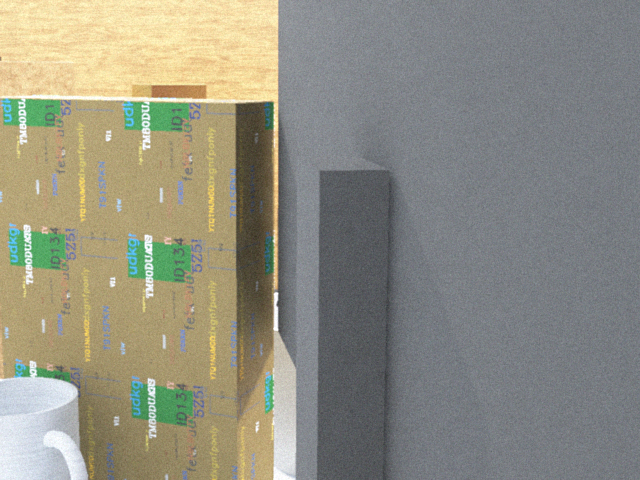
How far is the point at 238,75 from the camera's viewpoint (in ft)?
13.83

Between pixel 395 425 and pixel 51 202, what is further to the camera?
pixel 51 202

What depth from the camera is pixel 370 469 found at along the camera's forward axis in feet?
1.20

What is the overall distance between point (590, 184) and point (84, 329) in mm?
554

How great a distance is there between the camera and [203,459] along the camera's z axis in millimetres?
672

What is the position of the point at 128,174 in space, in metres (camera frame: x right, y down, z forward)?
(-0.129, -0.044, 0.659)

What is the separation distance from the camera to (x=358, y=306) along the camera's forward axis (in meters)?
0.35

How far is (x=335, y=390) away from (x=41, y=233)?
398mm

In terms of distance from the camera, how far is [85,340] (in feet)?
2.28

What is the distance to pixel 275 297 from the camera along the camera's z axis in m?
0.88

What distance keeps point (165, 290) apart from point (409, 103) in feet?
1.22

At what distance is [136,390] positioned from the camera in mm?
684

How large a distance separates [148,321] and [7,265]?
122 millimetres

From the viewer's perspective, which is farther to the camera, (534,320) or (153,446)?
(153,446)

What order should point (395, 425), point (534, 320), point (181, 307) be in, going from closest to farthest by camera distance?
point (534, 320) < point (395, 425) < point (181, 307)

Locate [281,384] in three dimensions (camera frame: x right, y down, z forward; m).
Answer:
(-0.030, 0.113, 0.766)

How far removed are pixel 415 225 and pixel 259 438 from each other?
0.41 metres

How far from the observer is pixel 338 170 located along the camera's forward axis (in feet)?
1.13

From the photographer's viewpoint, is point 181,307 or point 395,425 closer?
point 395,425

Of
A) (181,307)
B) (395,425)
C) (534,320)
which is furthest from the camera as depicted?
(181,307)

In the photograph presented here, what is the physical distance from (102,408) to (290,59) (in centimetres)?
28.5

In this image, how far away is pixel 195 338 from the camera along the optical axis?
0.66 m

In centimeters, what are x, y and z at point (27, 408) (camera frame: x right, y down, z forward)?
(-20.6, 11.9, 69.2)
